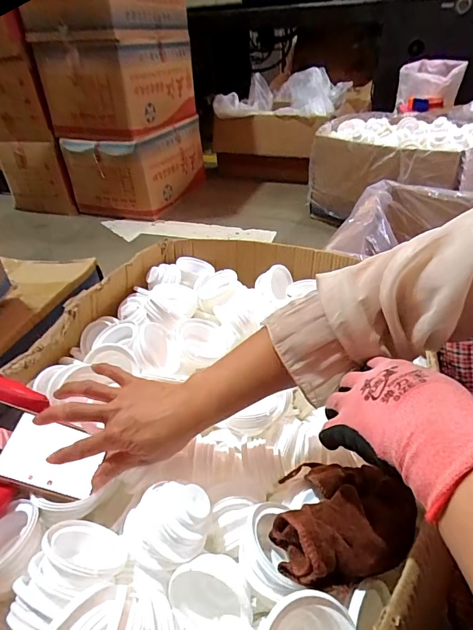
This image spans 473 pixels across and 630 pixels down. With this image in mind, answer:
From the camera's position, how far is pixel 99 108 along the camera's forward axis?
4.249 feet

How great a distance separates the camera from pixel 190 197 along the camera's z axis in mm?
1756

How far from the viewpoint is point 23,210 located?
5.636 feet

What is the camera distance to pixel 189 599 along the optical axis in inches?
14.15

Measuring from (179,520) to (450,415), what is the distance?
247 mm

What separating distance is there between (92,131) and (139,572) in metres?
1.47

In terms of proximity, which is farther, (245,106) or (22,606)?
(245,106)

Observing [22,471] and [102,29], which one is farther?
[102,29]

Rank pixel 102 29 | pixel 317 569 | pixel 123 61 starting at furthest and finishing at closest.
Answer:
pixel 123 61 > pixel 102 29 > pixel 317 569

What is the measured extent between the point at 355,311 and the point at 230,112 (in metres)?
1.90

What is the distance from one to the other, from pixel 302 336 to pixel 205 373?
0.342 ft

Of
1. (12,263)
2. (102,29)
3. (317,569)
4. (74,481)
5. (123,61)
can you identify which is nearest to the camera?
(317,569)

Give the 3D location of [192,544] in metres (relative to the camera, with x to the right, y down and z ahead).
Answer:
(-0.040, 0.206, 0.352)

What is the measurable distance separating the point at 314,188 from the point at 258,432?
4.502ft

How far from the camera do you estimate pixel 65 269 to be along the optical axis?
29.93 inches

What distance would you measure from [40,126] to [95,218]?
374 millimetres

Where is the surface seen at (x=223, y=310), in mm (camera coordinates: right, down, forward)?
(-21, -7, 625)

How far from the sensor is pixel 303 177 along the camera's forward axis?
209.5cm

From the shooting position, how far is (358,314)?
34.1cm

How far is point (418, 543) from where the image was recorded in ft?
0.96

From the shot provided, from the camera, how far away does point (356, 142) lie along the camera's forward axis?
1400 mm

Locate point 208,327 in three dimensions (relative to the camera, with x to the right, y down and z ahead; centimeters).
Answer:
(-4.2, 1.9, 59.0)

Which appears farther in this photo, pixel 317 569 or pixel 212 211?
pixel 212 211
